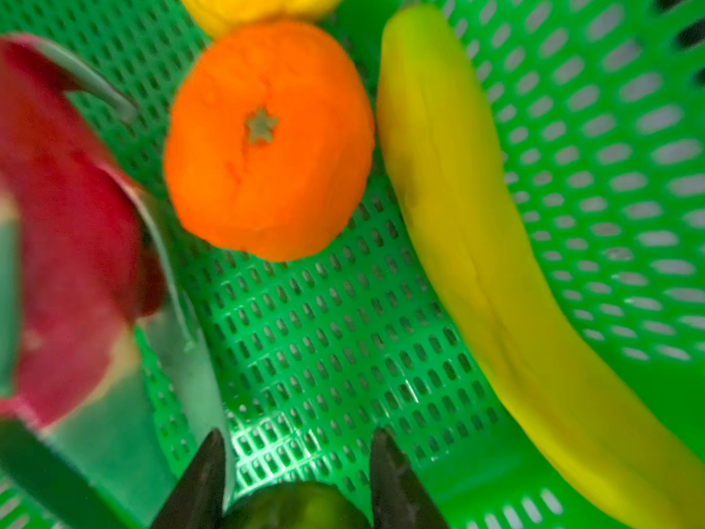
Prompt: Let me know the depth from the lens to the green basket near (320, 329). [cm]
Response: 15.3 cm

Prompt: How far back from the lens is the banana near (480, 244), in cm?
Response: 12.0 cm

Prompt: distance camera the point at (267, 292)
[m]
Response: 0.150 m

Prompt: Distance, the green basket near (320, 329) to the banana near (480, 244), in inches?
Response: 2.8 in

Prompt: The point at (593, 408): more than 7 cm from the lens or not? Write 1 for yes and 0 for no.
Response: 1

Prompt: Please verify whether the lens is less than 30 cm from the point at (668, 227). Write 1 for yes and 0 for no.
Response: 1

